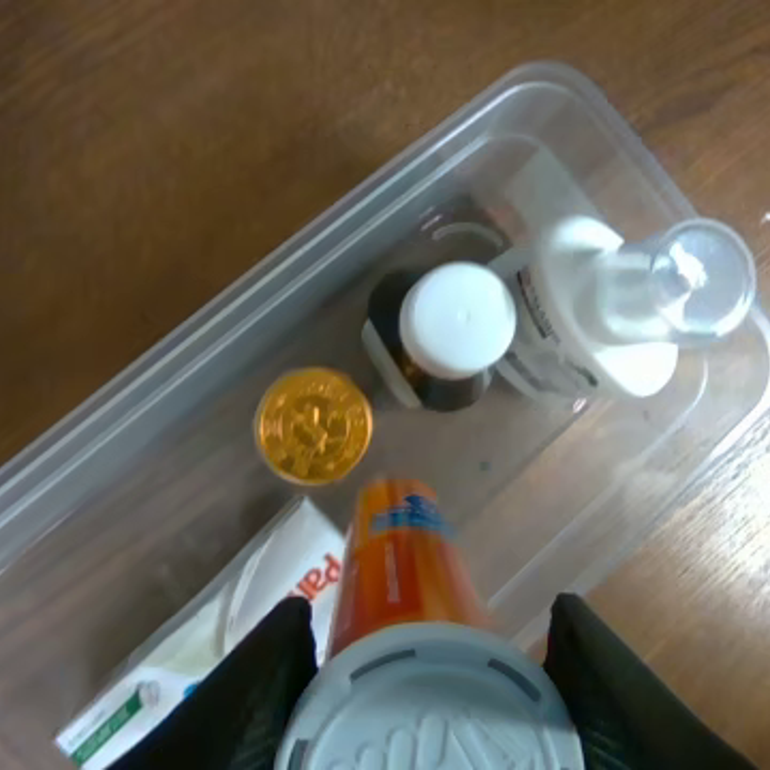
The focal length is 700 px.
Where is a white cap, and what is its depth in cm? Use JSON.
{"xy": [458, 317], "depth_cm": 18.5}
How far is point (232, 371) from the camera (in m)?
0.288
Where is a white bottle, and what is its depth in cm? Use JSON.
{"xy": [623, 300], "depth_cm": 18.6}
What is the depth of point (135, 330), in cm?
28.3
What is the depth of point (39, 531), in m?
0.273
